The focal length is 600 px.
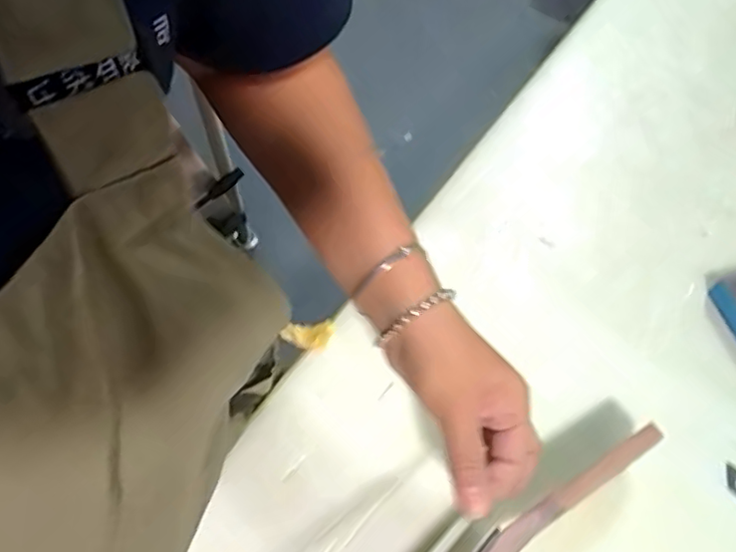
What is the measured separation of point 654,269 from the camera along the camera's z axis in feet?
1.610

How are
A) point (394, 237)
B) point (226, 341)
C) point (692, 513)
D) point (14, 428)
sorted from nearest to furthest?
point (14, 428)
point (226, 341)
point (394, 237)
point (692, 513)

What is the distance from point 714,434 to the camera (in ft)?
1.372

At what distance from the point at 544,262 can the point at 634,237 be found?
8.9cm

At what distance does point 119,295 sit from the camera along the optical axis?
6.62 inches

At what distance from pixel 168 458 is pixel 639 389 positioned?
35.2 cm

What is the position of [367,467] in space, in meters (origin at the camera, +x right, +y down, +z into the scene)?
(0.000, 0.128, 0.400)

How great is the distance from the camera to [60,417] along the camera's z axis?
0.530 feet

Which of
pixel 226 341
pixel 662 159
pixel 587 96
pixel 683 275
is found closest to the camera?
pixel 226 341

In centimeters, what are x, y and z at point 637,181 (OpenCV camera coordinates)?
(25.3, -8.8, 54.2)

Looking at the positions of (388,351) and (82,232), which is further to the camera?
(388,351)

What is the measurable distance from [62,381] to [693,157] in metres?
0.567

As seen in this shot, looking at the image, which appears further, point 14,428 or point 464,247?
point 464,247

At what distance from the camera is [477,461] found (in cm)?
30.9

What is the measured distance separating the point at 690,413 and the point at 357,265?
280 millimetres

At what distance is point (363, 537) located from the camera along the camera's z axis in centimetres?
38.2

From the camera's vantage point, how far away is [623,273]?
0.491 metres

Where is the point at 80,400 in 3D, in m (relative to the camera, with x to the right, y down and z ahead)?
(-0.077, 0.033, 0.166)

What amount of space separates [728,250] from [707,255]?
0.020 metres

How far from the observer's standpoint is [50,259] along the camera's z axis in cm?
15.0

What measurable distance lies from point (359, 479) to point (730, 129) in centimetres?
48.7

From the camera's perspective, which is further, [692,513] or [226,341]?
[692,513]

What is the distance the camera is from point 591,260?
499 mm
